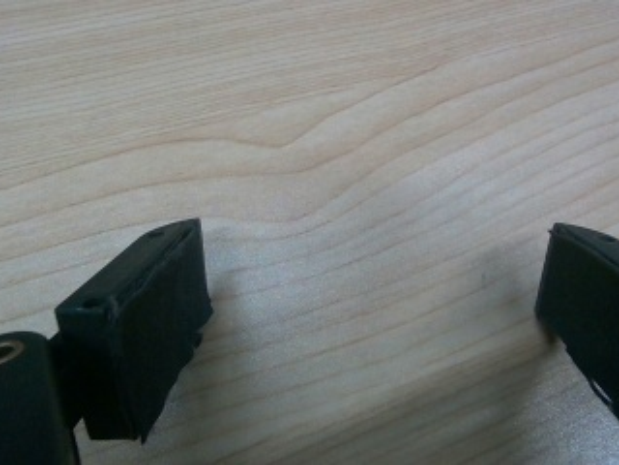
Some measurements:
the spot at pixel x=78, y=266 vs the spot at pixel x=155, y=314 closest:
The spot at pixel x=155, y=314
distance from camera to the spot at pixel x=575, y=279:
2.9 in
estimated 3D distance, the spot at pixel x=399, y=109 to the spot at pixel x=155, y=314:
3.9 in
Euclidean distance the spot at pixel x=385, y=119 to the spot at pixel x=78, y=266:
3.9 in
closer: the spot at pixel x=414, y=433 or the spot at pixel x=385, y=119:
The spot at pixel x=414, y=433
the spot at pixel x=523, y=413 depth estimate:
3.7 in
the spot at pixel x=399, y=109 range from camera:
5.3 in
